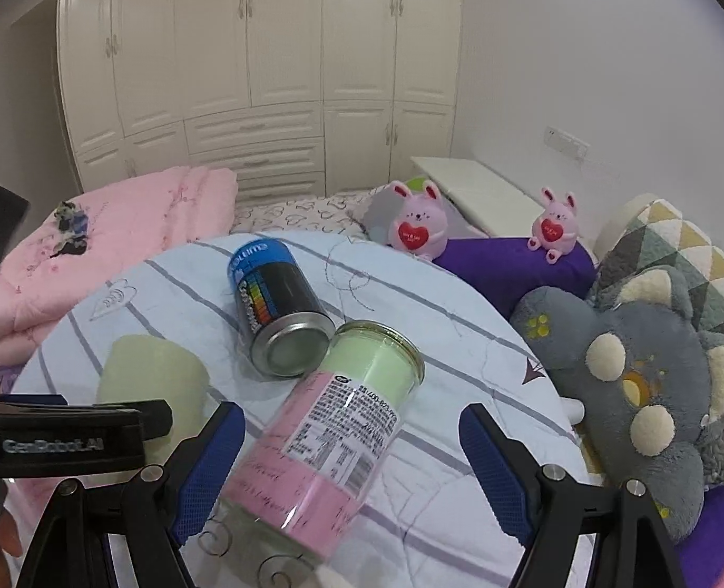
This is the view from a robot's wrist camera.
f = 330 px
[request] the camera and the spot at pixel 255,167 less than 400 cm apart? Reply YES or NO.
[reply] YES
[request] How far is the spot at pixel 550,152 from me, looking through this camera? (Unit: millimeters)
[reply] 1072
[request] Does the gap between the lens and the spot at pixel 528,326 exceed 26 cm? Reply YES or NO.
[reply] YES
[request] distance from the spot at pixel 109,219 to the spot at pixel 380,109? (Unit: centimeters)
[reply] 150.0
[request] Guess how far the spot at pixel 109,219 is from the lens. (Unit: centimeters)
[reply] 85.4
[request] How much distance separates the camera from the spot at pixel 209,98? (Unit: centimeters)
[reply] 140.8
